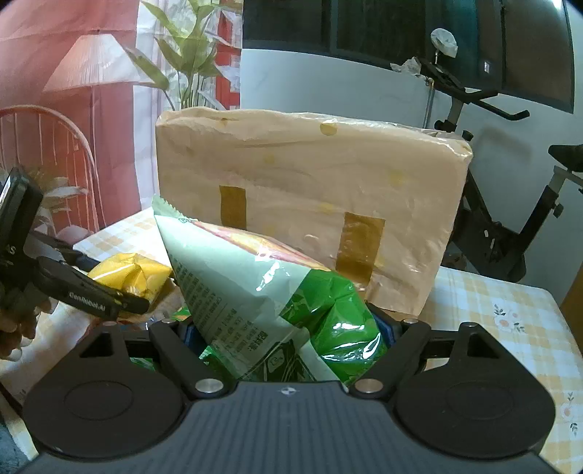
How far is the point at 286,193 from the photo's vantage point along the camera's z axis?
0.196 metres

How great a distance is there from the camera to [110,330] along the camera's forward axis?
74 millimetres

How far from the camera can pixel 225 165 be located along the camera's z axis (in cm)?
21.0

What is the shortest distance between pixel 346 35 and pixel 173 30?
104.7 centimetres

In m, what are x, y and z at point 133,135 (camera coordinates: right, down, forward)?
(-0.358, -0.242, 0.515)

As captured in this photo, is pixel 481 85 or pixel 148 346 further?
pixel 481 85

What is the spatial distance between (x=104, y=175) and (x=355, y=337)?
60.7 centimetres

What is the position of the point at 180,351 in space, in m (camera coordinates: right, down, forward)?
(-0.031, 0.032, 0.070)

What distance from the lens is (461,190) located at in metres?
0.142

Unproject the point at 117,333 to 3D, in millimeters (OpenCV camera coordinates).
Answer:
(-58, 31, 74)

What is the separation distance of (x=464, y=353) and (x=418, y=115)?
1645 millimetres

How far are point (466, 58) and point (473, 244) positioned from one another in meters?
1.141

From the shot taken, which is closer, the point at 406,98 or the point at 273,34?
the point at 273,34

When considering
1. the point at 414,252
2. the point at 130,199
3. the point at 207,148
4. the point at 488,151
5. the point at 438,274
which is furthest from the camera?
the point at 488,151

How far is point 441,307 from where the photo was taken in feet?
1.055

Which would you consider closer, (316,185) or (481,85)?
(316,185)

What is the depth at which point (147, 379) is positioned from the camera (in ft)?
0.174

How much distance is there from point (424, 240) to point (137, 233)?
48.8 cm

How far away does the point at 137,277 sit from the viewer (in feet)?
0.795

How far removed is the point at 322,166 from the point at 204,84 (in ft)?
2.150

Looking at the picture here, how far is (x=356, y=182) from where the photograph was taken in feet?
0.549

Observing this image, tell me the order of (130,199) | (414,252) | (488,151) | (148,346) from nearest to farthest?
(148,346) → (414,252) → (130,199) → (488,151)

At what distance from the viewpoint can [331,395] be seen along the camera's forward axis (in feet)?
0.172
